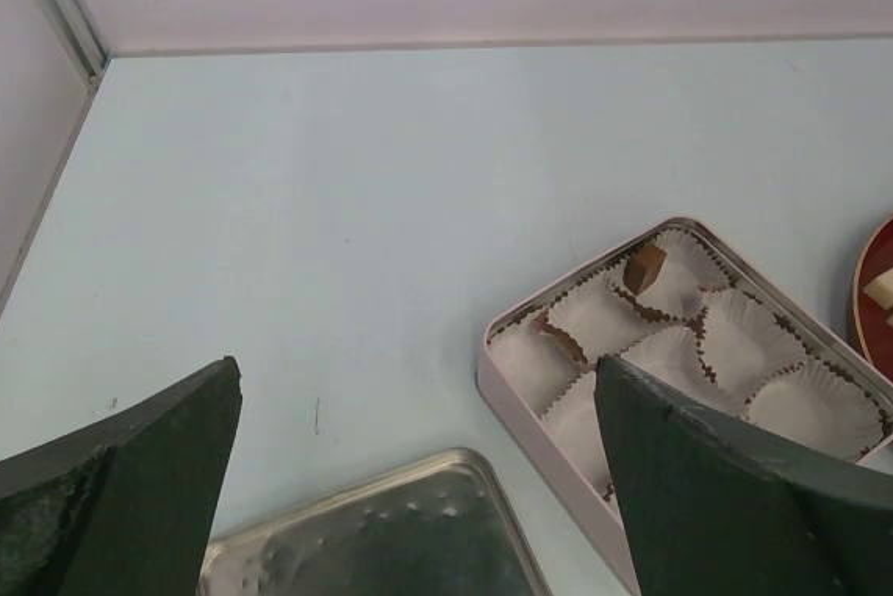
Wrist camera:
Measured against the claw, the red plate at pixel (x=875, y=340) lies right.
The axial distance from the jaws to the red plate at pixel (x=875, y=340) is 6 inches.
